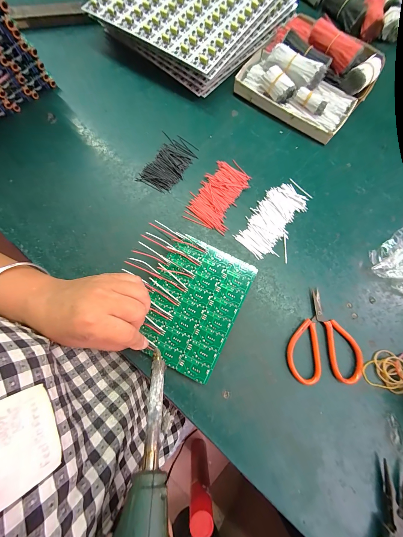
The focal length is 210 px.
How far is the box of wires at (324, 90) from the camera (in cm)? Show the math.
Opposite edges: (260, 50), (357, 106)
Physical size ≈ 18.2 cm
Apparent size = sqrt((357 - 260)^2 + (106 - 50)^2) = 112 px
Distance from the camera = focal length * physical size / apparent size = 210 * 18.2 / 112 = 34.1 cm
